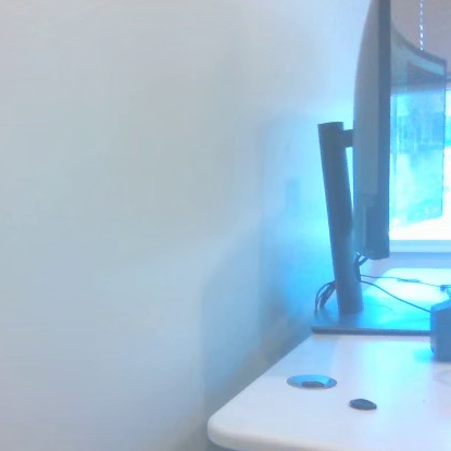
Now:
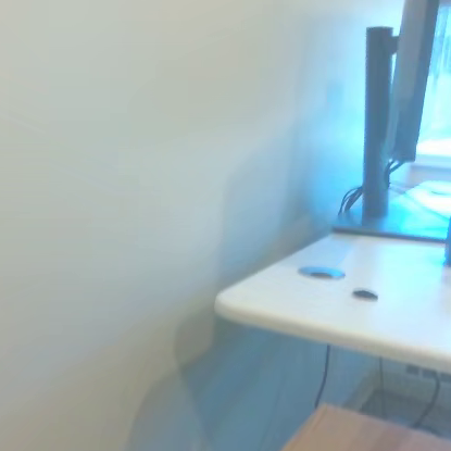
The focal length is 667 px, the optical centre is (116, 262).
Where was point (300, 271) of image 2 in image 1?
[289, 381]
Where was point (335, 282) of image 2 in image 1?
[328, 391]
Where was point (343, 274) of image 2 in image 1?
[335, 381]
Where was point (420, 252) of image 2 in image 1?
[405, 348]
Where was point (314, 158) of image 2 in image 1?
[282, 258]
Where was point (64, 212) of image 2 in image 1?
[37, 352]
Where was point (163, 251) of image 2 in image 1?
[144, 376]
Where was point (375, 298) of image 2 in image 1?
[374, 408]
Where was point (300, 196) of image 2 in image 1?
[274, 298]
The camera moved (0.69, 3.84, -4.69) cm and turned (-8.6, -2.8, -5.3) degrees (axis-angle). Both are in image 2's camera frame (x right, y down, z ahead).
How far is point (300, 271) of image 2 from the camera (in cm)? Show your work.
Same point in image 1: (289, 381)
Lens distortion: small
Corrected for the turn = (289, 381) rotated by (8.6, 2.8, 5.3) degrees = (314, 298)
Disparity in y = 298 - 271 = 27 px
Pixels from centre = 298 - 262 = 36 px
Depth = (focal length * move down - pixels from centre * move ahead) / disparity = (667 * 3.84 - 36 * (-4.69)) / 27 = (2561.28 - (-168.84)) / 27 = 2730.12 / 27 = 101.1 cm
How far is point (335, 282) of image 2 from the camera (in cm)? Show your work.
Same point in image 1: (328, 391)
Lens distortion: small
Corrected for the turn = (328, 391) rotated by (8.6, 2.8, 5.3) degrees = (352, 311)
Disparity in y = 311 - 282 = 29 px
Pixels from centre = 311 - 262 = 49 px
Depth = (focal length * move down - pixels from centre * move ahead) / disparity = (667 * 3.84 - 49 * (-4.69)) / 29 = (2561.28 - (-229.81)) / 29 = 2791.09 / 29 = 96.2 cm
